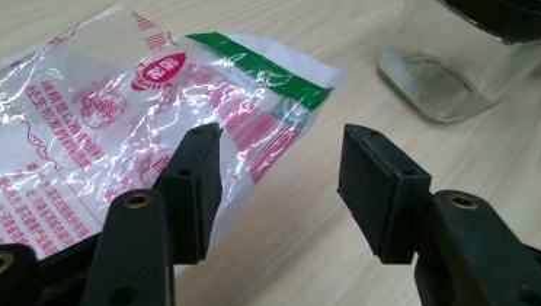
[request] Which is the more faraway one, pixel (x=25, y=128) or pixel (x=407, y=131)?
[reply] pixel (x=407, y=131)
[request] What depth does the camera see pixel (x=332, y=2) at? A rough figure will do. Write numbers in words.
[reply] twenty-nine centimetres
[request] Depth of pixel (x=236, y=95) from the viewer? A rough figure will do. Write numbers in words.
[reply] fourteen centimetres
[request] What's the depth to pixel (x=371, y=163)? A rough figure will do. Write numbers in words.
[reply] nine centimetres
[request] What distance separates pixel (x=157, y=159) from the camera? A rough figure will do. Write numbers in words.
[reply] twelve centimetres
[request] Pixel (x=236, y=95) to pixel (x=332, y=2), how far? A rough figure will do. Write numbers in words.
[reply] twenty-one centimetres
